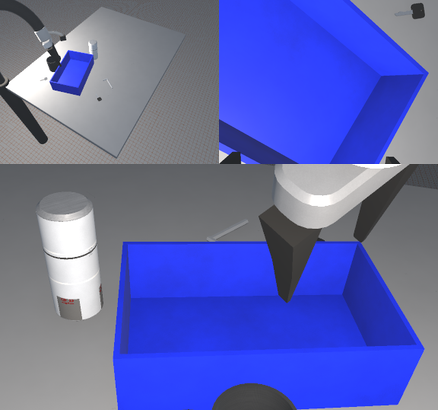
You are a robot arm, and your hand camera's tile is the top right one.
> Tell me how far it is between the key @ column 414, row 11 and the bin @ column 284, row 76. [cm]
22.0cm
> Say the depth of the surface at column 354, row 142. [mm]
256mm
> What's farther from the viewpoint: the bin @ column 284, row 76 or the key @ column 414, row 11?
the key
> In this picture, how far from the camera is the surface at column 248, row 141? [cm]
20.9cm
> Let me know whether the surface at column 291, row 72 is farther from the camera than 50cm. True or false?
false
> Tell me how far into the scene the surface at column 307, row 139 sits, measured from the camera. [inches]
10.2in
